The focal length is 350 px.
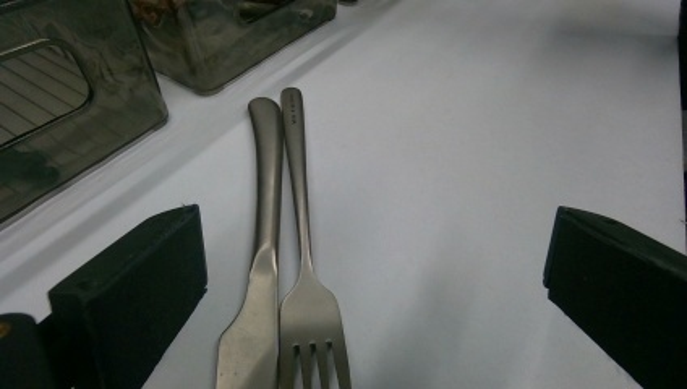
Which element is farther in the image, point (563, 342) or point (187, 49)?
point (187, 49)

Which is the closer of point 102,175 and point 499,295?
point 499,295

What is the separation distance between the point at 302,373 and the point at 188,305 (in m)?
0.060

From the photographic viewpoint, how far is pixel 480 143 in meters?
0.209

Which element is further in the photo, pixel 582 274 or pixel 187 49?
pixel 187 49

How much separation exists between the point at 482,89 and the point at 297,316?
199mm

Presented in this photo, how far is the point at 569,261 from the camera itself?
0.076 metres

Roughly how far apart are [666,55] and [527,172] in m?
0.223

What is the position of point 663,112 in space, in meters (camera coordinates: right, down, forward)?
(0.222, -0.057, 0.242)

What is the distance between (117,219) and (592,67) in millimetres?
340

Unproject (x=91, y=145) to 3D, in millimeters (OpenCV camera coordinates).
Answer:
(-121, -24, 168)

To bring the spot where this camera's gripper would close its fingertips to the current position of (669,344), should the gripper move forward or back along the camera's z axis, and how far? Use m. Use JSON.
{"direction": "back", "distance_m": 0.054}

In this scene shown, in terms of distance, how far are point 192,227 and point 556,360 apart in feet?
0.458

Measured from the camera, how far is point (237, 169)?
0.182 metres

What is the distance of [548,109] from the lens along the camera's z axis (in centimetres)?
23.6

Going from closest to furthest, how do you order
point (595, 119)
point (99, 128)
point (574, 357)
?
point (574, 357), point (99, 128), point (595, 119)

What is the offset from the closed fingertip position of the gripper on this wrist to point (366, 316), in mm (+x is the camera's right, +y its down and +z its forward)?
(0, 41, 25)

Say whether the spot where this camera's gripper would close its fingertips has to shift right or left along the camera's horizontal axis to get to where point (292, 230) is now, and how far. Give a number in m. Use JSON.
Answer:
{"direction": "left", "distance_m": 0.033}

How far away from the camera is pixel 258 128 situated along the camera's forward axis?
7.69 inches

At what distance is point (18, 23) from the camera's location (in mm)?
125

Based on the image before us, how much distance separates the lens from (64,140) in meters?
0.156

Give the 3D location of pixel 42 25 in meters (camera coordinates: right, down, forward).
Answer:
(-0.112, -0.063, 0.131)

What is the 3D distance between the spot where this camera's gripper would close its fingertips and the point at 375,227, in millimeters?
53

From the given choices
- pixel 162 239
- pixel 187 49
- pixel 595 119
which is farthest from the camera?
pixel 595 119

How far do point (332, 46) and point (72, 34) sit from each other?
0.557ft

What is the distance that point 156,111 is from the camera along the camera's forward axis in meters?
0.190

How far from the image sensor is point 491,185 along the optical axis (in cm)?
18.8
